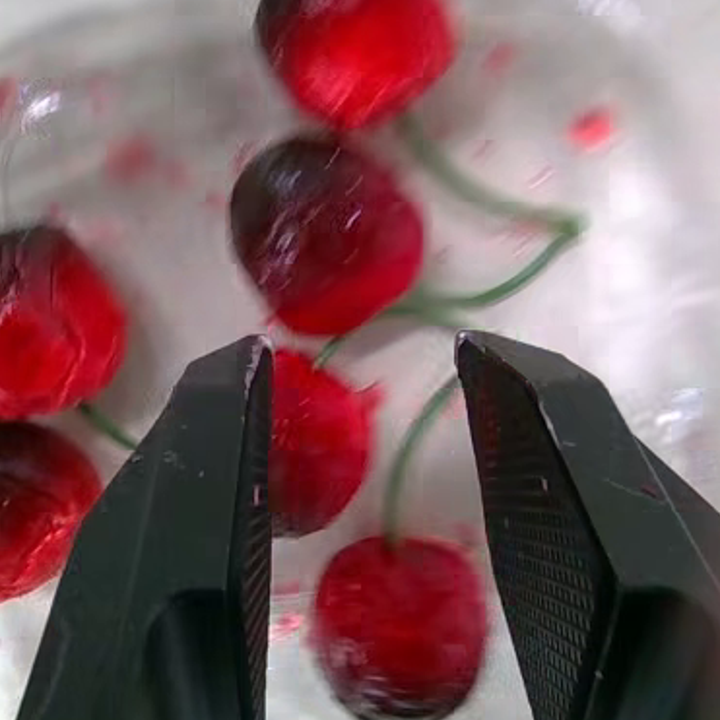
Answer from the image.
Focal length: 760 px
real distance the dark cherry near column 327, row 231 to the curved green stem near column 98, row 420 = 5.7 cm
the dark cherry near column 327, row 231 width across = 2.7 cm
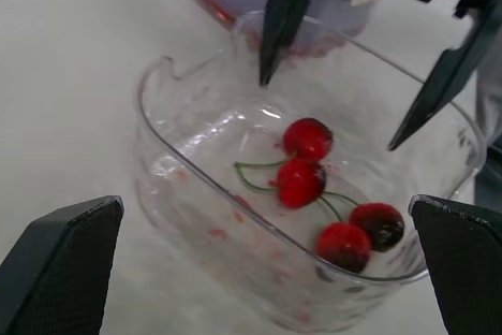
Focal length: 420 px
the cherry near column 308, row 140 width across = 3.0 cm
